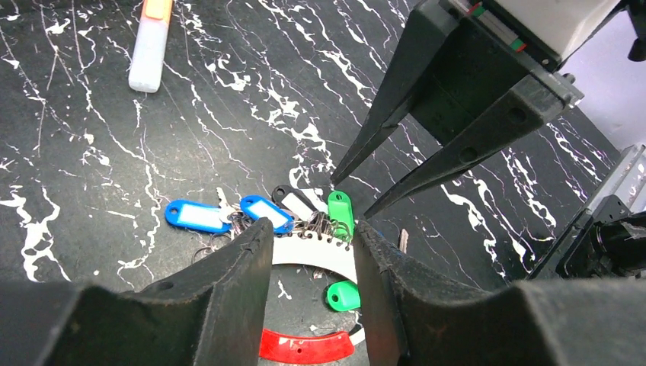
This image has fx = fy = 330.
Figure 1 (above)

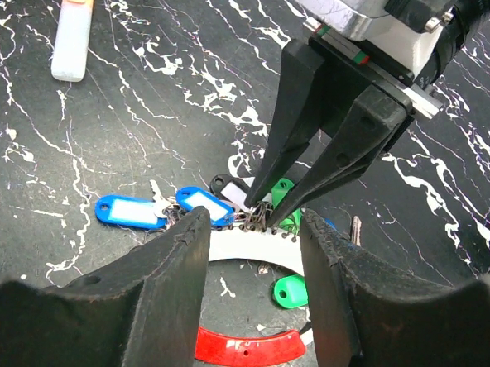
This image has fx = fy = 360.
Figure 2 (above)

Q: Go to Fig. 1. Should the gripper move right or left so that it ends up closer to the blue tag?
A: Left.
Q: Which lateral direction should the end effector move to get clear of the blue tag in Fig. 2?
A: Right.
